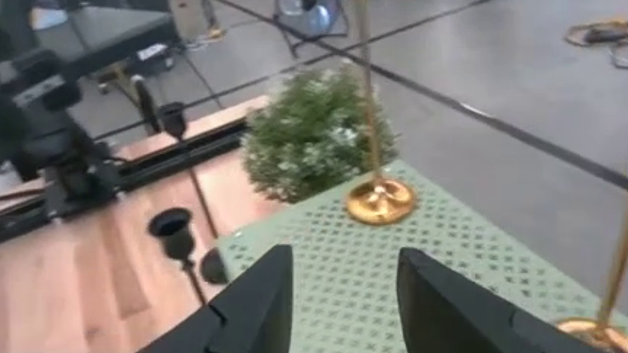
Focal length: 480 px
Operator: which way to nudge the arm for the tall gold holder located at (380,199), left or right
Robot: Right
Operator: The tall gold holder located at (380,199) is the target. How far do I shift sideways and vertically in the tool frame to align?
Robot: Right 6.2 cm, then down 11.2 cm
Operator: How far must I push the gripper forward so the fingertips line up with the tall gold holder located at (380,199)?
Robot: 31.3 cm
